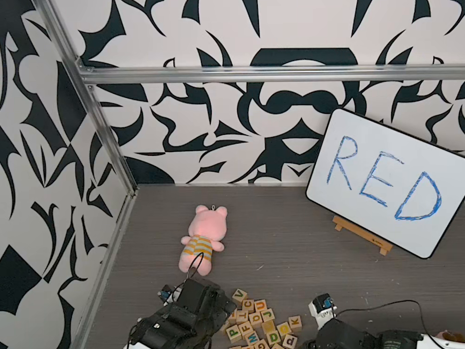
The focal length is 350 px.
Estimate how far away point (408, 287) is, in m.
1.000
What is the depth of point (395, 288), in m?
0.993
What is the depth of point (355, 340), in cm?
57.6
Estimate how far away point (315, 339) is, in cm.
61.0
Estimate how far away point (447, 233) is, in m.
0.938
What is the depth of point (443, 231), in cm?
93.5
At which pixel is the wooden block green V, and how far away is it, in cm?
(239, 295), 93.7 cm
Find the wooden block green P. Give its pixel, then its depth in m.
(233, 333), 0.874 m
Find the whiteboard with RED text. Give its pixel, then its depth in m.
(407, 191), 0.958 m
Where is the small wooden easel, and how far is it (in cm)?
(385, 246), 101.9 cm
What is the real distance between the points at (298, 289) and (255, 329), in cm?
17.0
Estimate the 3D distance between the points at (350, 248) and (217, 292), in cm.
52.8
